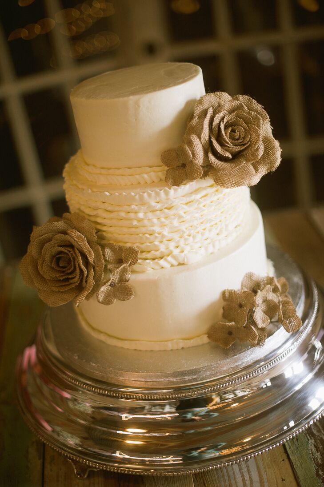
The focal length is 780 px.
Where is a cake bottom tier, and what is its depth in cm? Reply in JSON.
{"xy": [179, 297], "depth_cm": 87.3}
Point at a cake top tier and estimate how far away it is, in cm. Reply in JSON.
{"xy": [134, 112], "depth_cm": 83.0}
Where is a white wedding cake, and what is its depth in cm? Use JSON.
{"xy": [157, 211], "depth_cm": 84.0}
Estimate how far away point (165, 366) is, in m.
0.869
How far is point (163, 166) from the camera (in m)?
0.854
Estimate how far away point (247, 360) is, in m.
0.865
